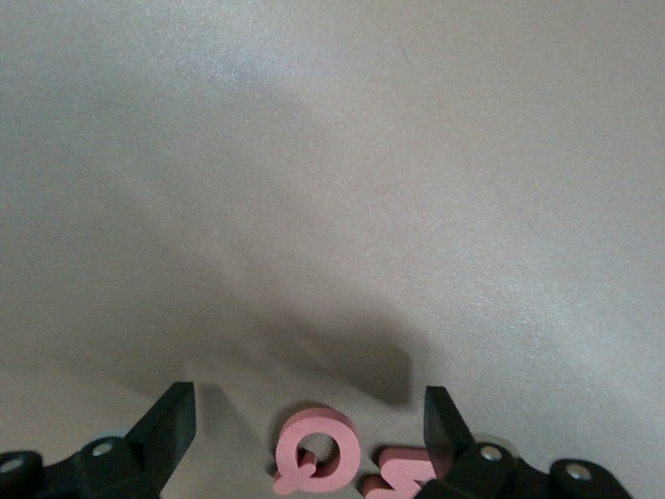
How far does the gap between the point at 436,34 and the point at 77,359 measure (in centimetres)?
17.8

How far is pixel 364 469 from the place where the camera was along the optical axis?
6.36 inches

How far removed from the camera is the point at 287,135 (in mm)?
143

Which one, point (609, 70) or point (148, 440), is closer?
point (148, 440)

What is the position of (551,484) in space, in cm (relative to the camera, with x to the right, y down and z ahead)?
(5.3, 5.7, 9.8)

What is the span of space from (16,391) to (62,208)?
74mm

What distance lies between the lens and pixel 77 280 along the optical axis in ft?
0.488

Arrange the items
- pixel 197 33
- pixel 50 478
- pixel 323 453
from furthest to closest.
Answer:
pixel 323 453, pixel 197 33, pixel 50 478

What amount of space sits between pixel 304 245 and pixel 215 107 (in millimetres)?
58

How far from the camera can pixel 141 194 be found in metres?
0.145

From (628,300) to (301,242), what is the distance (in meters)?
0.127

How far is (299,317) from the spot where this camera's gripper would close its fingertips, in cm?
4.0

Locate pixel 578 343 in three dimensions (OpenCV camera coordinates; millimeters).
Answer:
(94, 35, 156)

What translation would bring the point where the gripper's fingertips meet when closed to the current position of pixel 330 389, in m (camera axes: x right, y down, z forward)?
(0.008, -0.010, -0.008)

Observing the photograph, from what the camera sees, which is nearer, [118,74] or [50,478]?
[50,478]

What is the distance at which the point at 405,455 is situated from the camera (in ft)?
0.512

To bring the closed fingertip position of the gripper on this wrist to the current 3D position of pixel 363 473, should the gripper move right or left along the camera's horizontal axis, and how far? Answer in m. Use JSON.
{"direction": "right", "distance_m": 0.021}

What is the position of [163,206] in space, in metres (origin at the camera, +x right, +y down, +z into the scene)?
(-0.063, -0.017, 0.146)

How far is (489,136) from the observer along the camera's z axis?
145 millimetres

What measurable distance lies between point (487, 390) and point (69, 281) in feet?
0.542

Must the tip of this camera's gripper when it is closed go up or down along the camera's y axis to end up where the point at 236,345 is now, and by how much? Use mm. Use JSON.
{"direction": "up", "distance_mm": 27}

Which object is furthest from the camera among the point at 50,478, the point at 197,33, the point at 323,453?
the point at 323,453

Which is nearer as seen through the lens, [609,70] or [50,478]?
[50,478]

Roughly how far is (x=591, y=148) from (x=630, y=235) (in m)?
0.036

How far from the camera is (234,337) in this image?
15.3 cm

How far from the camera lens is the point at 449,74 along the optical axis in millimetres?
142

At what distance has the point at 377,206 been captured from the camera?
147mm
